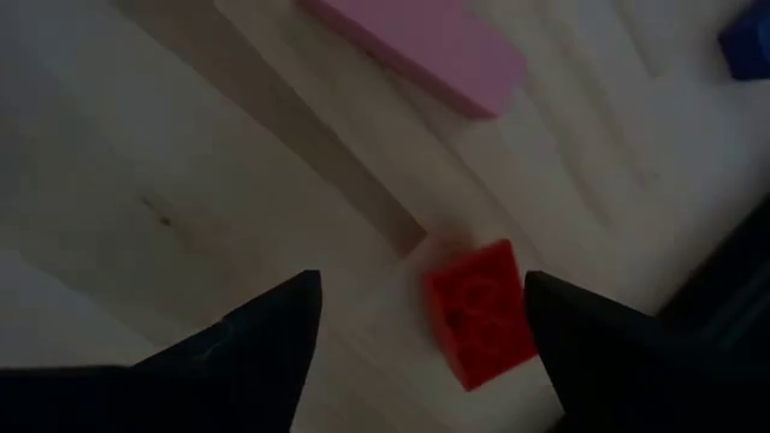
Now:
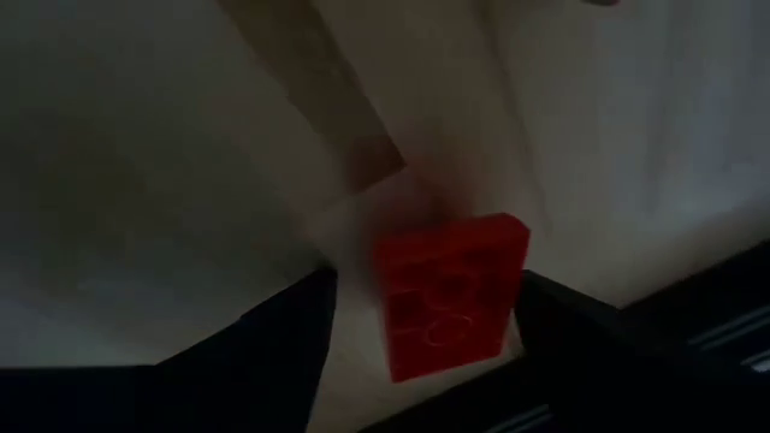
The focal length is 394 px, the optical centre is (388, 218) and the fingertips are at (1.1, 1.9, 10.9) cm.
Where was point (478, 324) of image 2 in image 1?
[506, 326]
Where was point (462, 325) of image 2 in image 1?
[496, 328]
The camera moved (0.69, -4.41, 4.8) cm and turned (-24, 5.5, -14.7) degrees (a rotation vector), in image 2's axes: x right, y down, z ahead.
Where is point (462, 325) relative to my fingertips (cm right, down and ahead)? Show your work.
Match in image 1: (496, 328)
Lens distortion: small
Without the rotation = (496, 328) rotated by (24, -5.5, 14.7) degrees = (444, 179)
Shift in y = 179 - 325 = -146 px
Pixels from centre = 179 - 218 = -39 px
Depth = (focal length * move down - pixels from centre * move ahead) / shift = (394 * (-4.41) - (-39) * 4.8) / (-146) = (-1737.54 - (-187.2)) / (-146) = -1550.34 / (-146) = 10.6 cm
Right of the camera = (x - centre x) * depth / focal length = (462 - 388) * 10.6 / 394 = 2.0 cm
Down from the camera = (y - centre y) * depth / focal length = (325 - 218) * 10.6 / 394 = 2.9 cm
From the fingertips = (right, down, depth) - fingertips = (2.0, 2.9, 10.6) - (1.1, 1.9, 10.9) = (0.9, 1.0, -0.3) cm
Between the fingers? yes
